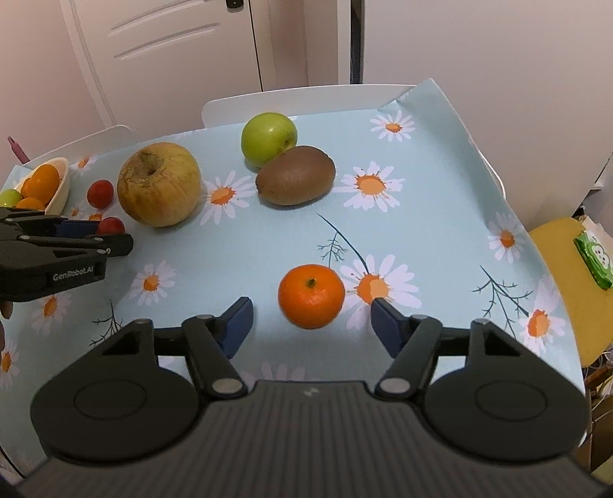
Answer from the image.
Query: am i right that pixel (324, 38) is further from camera than pixel (253, 243)
1: Yes
2: No
Result: 1
Query: Depth of pixel (308, 328) from the viewer?
1: 16.9 cm
2: 67.6 cm
3: 33.8 cm
Result: 1
Query: Pixel (145, 61) is less than 52 cm from camera, true?
1: No
2: Yes
Result: 1
Query: Does the camera see pixel (337, 221) at a greater distance than pixel (255, 319)?
1: No
2: Yes
Result: 2
Query: Estimate depth: pixel (422, 418).
1: 1.6 cm
2: 7.7 cm
3: 2.7 cm
4: 4.6 cm
Result: 4
Query: Give an estimate of the distance between pixel (255, 319) and pixel (308, 328).
1: 5.4 cm
2: 3.6 cm
Result: 2
